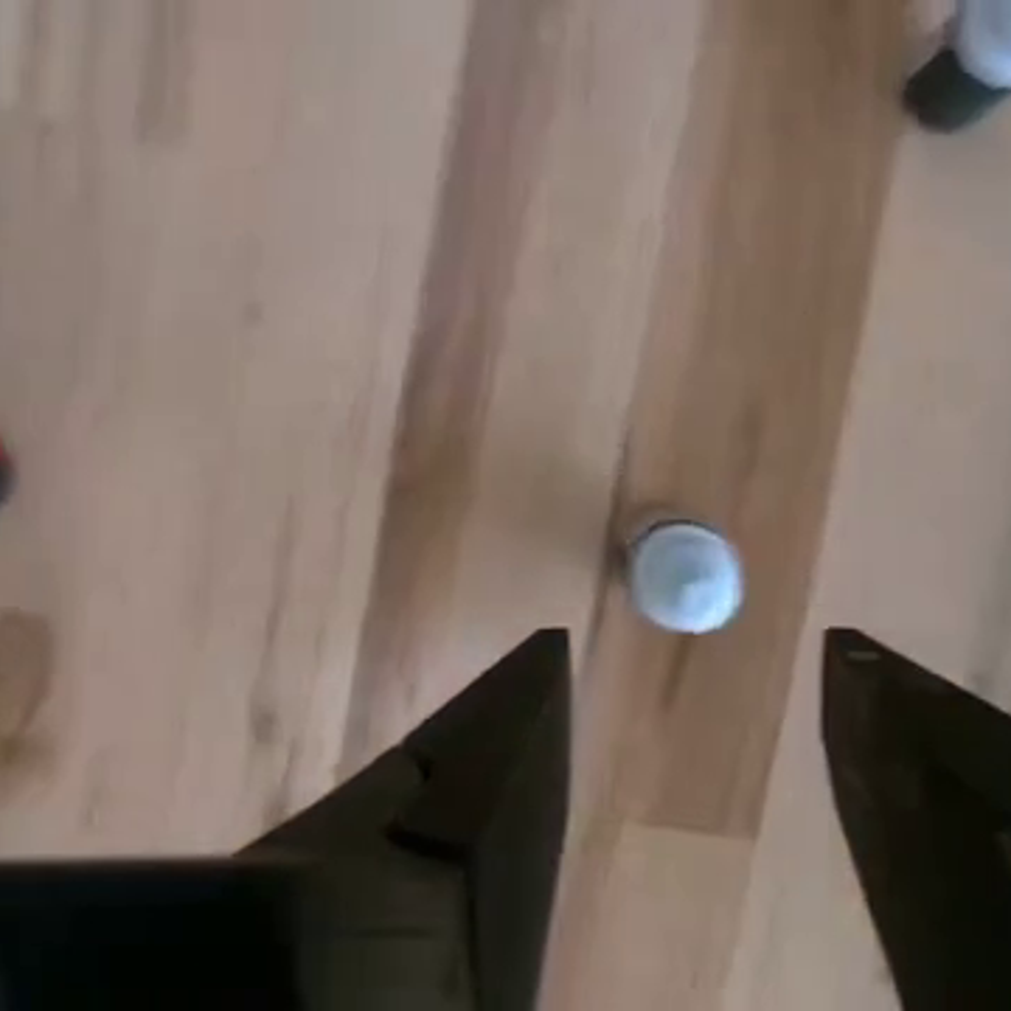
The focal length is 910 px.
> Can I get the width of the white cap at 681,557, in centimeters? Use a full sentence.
Measured across, the white cap at 681,557 comes to 1.8 centimeters.
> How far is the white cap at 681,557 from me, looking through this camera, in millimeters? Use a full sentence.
The camera sees the white cap at 681,557 at a depth of 148 millimeters.
